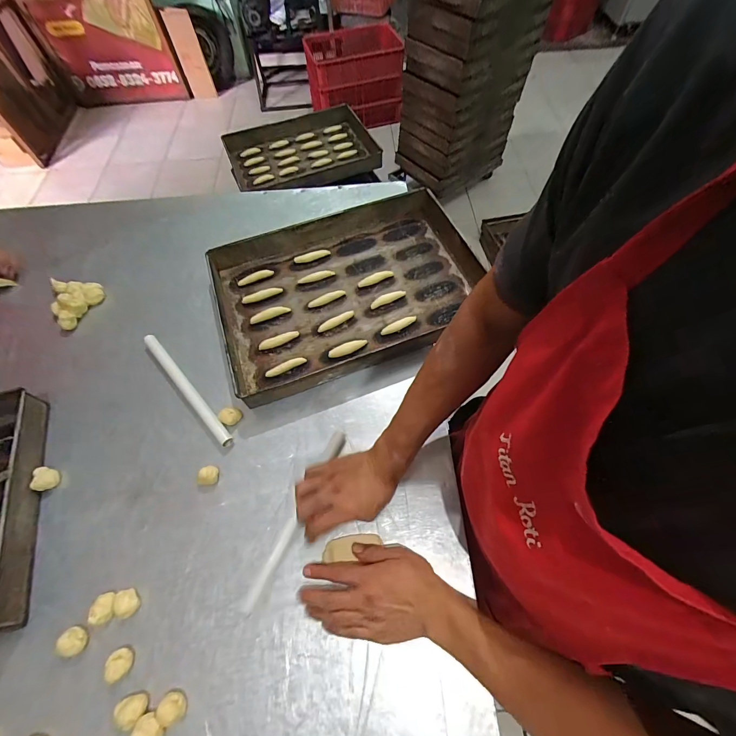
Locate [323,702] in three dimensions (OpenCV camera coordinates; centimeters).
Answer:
(-5.4, 41.1, 43.4)

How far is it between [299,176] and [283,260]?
552 mm

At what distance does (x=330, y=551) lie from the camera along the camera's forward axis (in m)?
0.508

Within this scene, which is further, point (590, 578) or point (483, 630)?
point (483, 630)

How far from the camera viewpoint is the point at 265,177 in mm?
1226

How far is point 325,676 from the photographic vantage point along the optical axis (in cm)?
44.6

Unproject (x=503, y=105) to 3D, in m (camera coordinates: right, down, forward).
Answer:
(0.692, -1.346, 1.812)

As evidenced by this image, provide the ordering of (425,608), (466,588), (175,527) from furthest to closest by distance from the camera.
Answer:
(175,527) → (466,588) → (425,608)

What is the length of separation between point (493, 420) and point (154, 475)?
0.536 meters

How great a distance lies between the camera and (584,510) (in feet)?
0.734

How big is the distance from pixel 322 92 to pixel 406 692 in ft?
8.571

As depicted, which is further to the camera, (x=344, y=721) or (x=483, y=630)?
(x=344, y=721)

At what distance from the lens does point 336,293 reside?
725mm

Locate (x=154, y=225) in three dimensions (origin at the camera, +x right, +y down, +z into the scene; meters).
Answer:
(-0.497, -0.331, 0.823)

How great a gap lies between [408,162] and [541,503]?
1883 mm

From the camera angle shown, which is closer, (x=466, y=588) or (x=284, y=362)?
(x=466, y=588)

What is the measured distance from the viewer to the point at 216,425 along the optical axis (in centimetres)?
60.2

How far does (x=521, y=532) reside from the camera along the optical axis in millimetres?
301

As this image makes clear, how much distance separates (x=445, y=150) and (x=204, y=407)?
5.738 feet

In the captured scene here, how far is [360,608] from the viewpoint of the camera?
1.442ft

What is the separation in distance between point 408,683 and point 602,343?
0.477 meters

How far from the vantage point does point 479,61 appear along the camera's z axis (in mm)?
1541

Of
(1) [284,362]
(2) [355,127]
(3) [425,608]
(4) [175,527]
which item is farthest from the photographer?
(2) [355,127]
